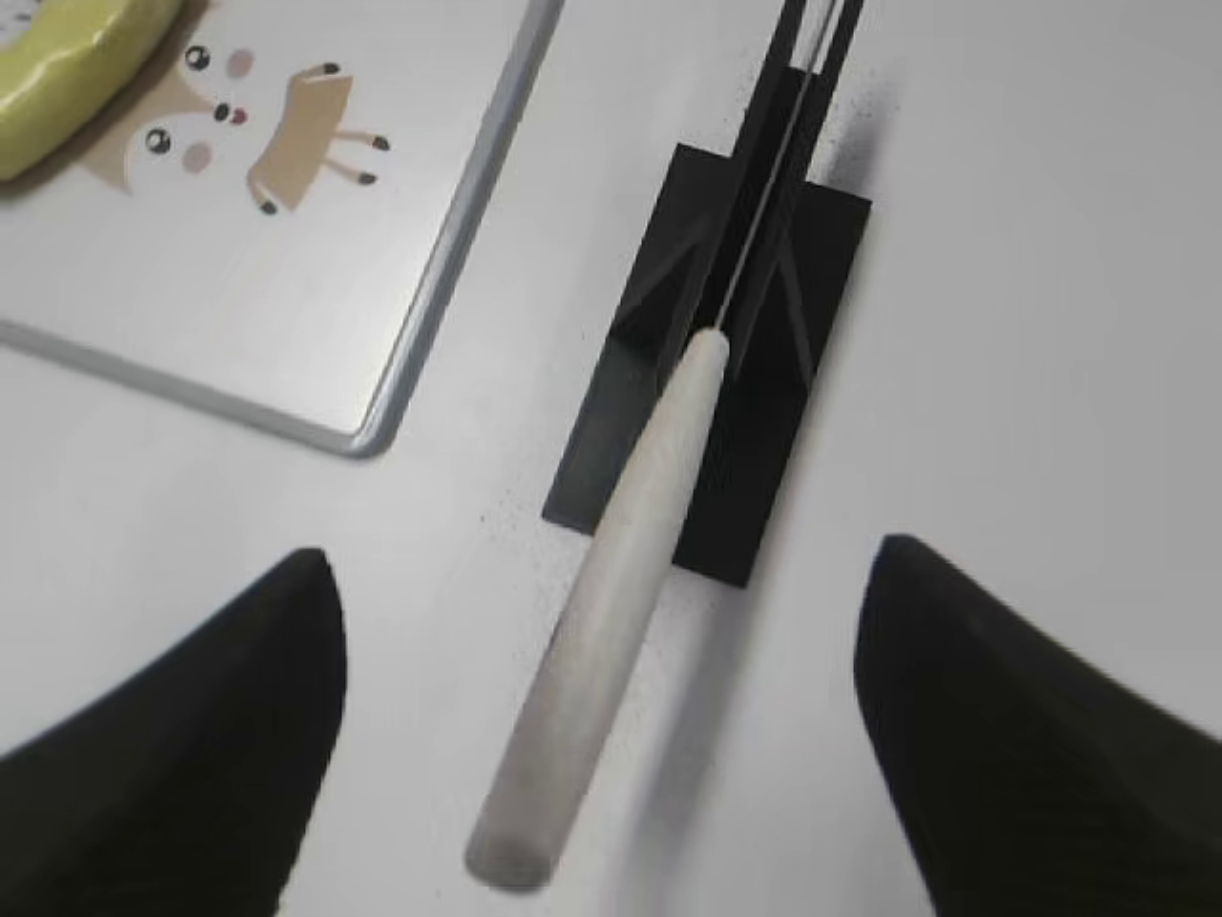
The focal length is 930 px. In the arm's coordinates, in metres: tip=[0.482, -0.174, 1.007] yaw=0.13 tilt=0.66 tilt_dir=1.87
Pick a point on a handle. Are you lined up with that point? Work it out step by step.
Handle: pixel (611, 633)
Spot straight below the gripper: (647, 626)
Gap right in the picture ≈ -0.007 m
Gap up in the picture ≈ -0.001 m
Picture right, in the arm's axes = (cos(yaw), sin(yaw)) = (cos(0.13), sin(0.13)) = (0.992, 0.130)
Picture up, in the arm's axes = (-sin(yaw), cos(yaw)) = (-0.130, 0.992)
Move = gap right * picture right + gap up * picture up = -0.007 * (0.992, 0.130) + (-0.001) * (-0.130, 0.992) = (-0.007, -0.002) m
New position = tip + move = (0.482, -0.174) + (-0.007, -0.002) = (0.475, -0.176) m
Distance to move = sqrt((-0.007)^2 + (-0.002)^2) = 0.007 m
Lined up (within 0.02 m)? 0.007 < 0.02, so yes
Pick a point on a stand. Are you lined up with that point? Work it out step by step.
Stand: pixel (764, 287)
Spot straight below the gripper: (647, 626)
Gap right in the picture ≈ 0.028 m
Gap up in the picture ≈ 0.079 m
Picture right, in the arm's axes = (cos(yaw), sin(yaw)) = (cos(0.13), sin(0.13)) = (0.992, 0.130)
Picture up, in the arm's axes = (-sin(yaw), cos(yaw)) = (-0.130, 0.992)
Move = gap right * picture right + gap up * picture up = 0.028 * (0.992, 0.130) + 0.079 * (-0.130, 0.992) = (0.018, 0.082) m
New position = tip + move = (0.482, -0.174) + (0.018, 0.082) = (0.500, -0.092) m
Distance to move = sqrt(0.018^2 + 0.082^2) = 0.084 m
Lined up (within 0.02 m)? 0.084 >= 0.02, so no
